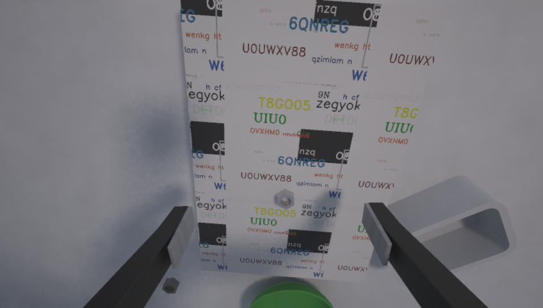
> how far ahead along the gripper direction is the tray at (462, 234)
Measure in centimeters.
6.2 centimeters
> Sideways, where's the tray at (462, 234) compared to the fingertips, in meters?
Right: 0.177 meters
